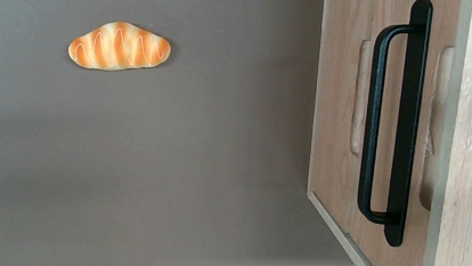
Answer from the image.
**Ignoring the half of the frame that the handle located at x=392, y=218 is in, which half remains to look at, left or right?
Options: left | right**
left

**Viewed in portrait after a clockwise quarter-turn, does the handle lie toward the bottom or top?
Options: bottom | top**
bottom

